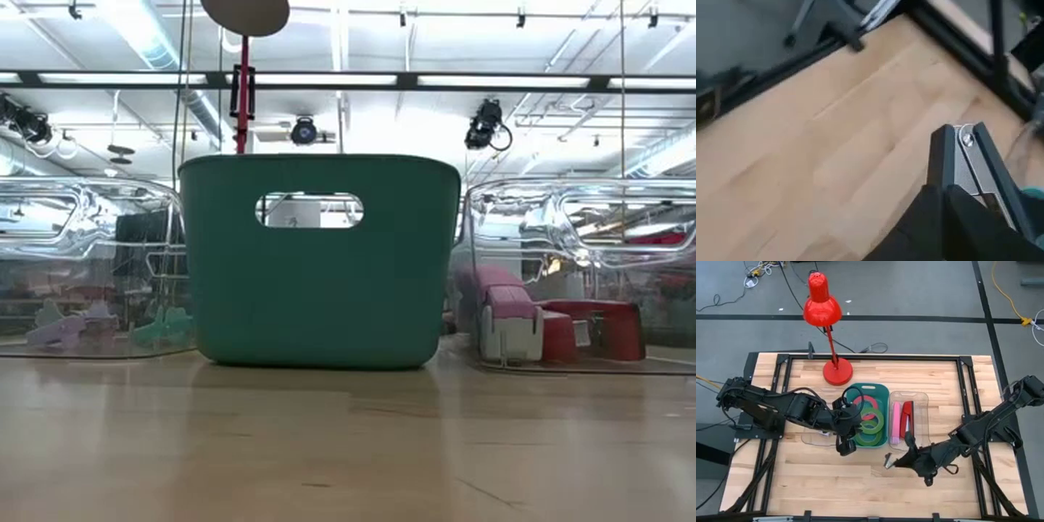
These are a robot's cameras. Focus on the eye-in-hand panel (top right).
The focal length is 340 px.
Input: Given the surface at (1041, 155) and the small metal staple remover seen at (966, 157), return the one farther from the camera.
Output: the surface at (1041, 155)
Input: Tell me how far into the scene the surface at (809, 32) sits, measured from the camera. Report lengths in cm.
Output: 184.0 cm
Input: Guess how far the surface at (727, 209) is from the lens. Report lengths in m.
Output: 0.303 m
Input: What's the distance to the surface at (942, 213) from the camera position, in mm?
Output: 82 mm
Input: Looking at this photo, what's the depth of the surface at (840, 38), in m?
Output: 0.502 m
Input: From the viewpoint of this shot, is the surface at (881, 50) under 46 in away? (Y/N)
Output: Y
